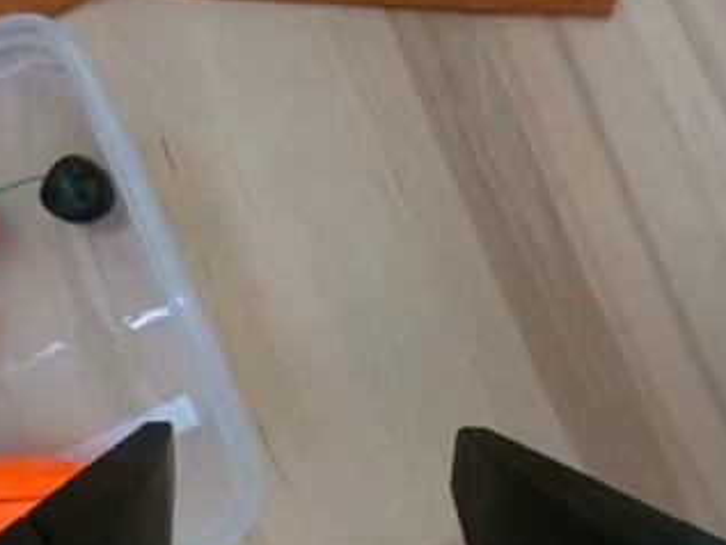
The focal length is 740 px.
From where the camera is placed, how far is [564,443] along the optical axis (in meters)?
0.269

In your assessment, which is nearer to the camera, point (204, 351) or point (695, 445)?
point (204, 351)

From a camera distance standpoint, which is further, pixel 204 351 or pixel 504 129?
pixel 504 129

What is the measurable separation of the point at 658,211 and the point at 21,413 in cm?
24.0

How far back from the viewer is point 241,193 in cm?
27.5

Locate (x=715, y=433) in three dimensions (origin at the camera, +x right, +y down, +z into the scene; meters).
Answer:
(0.116, 0.055, 0.270)

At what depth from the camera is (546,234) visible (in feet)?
0.901

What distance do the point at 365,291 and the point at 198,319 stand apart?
7.8cm

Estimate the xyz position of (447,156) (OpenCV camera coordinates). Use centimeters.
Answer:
(2.8, -4.0, 27.6)

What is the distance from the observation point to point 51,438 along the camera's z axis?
10.49 inches

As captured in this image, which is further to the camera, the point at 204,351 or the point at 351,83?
the point at 351,83

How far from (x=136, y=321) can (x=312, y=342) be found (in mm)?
66

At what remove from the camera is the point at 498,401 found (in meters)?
0.270

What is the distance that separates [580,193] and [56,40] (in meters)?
0.179

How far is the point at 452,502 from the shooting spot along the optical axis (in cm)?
26.8

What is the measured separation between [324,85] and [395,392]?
0.113 m

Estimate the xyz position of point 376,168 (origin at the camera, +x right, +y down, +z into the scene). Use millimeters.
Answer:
(4, -37, 276)

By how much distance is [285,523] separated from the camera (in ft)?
0.874

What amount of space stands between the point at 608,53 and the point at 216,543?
208mm

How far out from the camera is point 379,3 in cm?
27.8

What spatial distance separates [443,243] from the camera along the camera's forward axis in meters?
0.274
